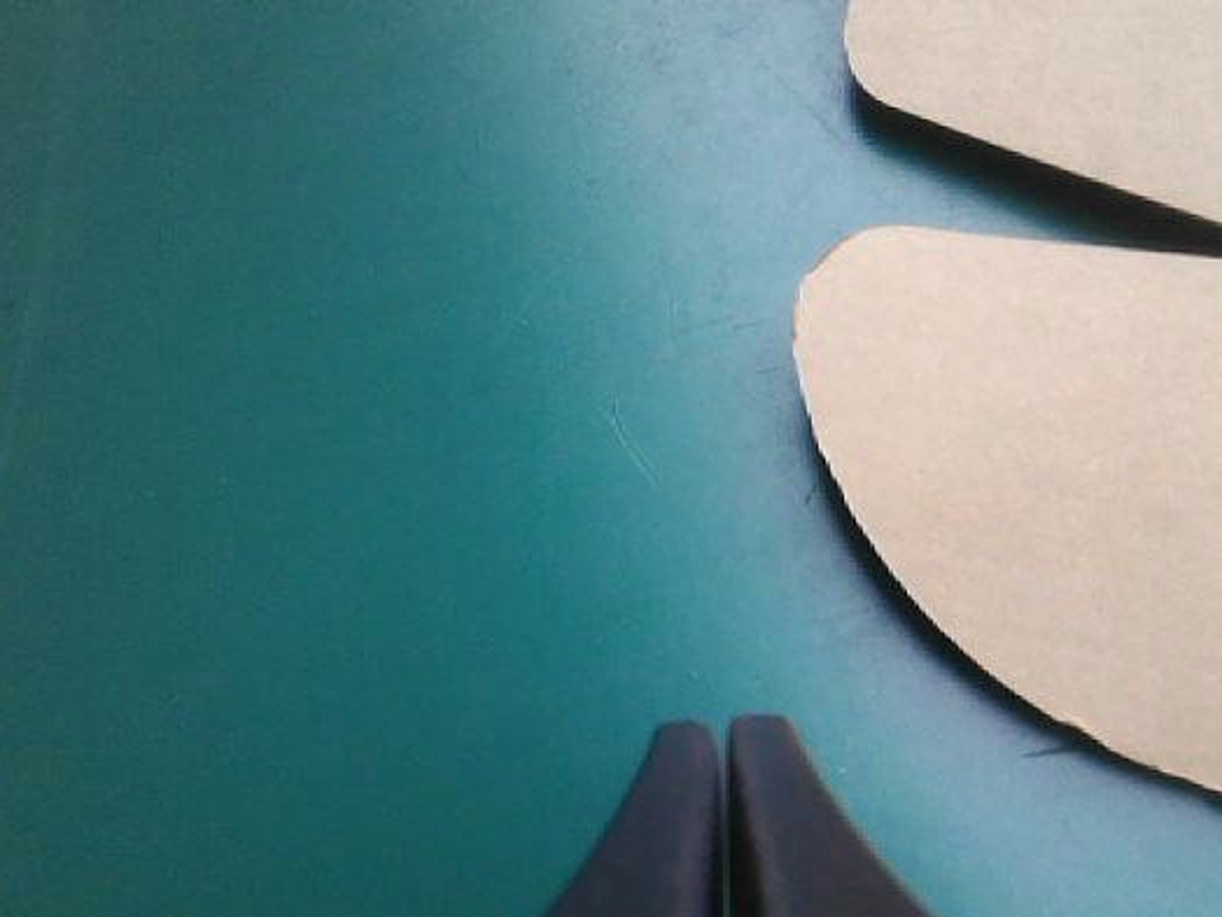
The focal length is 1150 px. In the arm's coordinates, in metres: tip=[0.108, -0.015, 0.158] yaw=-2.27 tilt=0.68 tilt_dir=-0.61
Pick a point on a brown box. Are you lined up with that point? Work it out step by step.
Brown box: at (1185, 96)
Spot straight below the gripper: (757, 833)
Gap right in the image ≈ 0.088 m
Gap up in the image ≈ 0.134 m
Image right, in the arm's axes = (cos(yaw), sin(yaw)) = (cos(-2.27), sin(-2.27)) = (-0.644, -0.765)
Image up, in the arm's axes = (-sin(yaw), cos(yaw)) = (0.765, -0.644)
Move = gap right * image right + gap up * image up = 0.088 * (-0.644, -0.765) + 0.134 * (0.765, -0.644) = (0.046, -0.154) m
New position = tip + move = (0.108, -0.015) + (0.046, -0.154) = (0.154, -0.169) m
Length of the move = sqrt(0.046^2 + (-0.154)^2) = 0.161 m
Lined up (within 0.02 m)? 0.161 >= 0.02, so no
